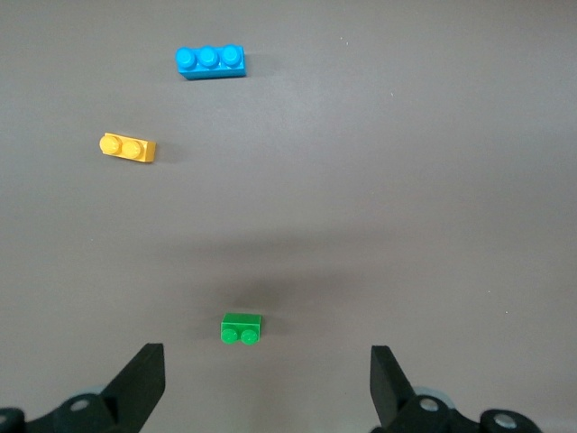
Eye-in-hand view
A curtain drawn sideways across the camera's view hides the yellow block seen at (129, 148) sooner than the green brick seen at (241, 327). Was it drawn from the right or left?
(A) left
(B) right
(A)

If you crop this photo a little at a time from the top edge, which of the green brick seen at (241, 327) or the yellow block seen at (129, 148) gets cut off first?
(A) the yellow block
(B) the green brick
(A)

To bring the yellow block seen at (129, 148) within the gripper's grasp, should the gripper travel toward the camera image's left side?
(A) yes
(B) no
(A)

